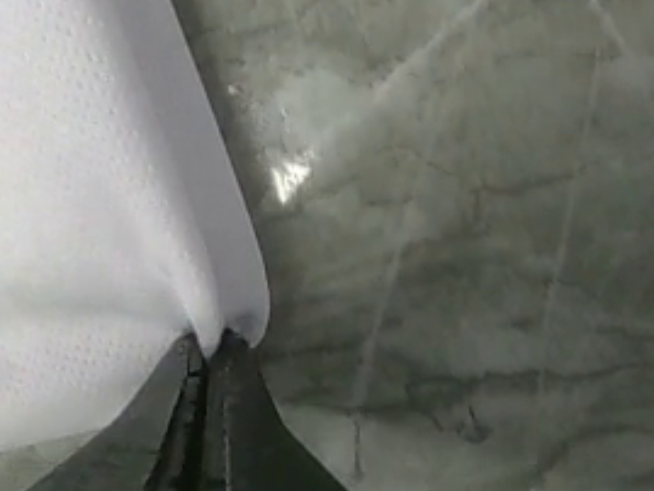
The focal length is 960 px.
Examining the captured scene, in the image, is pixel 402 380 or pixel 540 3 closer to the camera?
pixel 540 3

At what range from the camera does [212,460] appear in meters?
0.096

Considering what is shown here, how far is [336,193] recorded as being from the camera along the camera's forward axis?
0.443ft

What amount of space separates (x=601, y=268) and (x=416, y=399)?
34mm

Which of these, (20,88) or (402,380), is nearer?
(20,88)

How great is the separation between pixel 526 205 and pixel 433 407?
0.035 m

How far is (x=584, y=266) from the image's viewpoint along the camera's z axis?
131mm

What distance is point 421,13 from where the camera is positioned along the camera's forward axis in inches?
4.83

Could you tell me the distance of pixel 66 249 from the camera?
0.436 feet

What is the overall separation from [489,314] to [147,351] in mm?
50

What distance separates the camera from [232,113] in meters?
0.134

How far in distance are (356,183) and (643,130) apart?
3.8cm

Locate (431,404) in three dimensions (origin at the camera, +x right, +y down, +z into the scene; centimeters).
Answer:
(1.5, 2.4, 14.5)

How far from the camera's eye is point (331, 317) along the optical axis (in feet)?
0.470

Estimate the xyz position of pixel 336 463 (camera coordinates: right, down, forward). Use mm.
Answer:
(1, 35, 154)

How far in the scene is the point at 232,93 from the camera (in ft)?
0.436

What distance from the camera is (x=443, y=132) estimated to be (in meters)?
0.128

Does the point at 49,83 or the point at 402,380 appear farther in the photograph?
the point at 402,380

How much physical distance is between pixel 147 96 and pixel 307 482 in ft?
0.191

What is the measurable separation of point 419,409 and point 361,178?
0.123 ft

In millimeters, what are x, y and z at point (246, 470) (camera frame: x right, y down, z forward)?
(-8, 21, 91)
